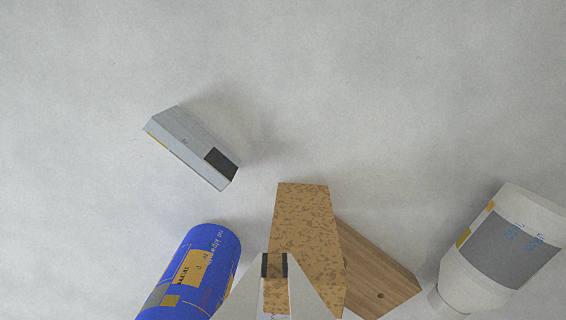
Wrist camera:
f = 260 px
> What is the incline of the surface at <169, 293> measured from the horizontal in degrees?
About 90°
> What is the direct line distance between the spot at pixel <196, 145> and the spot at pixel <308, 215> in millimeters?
About 89 mm
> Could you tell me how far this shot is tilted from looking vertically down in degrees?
About 24°
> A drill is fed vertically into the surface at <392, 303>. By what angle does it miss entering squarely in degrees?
About 0°
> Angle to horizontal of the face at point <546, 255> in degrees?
About 6°
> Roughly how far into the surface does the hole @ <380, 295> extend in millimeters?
About 3 mm
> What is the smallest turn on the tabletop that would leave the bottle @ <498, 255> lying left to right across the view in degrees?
About 69°
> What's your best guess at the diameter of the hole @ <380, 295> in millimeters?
About 6 mm
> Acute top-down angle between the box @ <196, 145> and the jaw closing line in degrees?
About 43°
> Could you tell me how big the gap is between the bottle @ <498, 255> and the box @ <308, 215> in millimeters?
About 105 mm
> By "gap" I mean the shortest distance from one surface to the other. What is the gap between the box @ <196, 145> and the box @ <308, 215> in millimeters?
About 34 mm
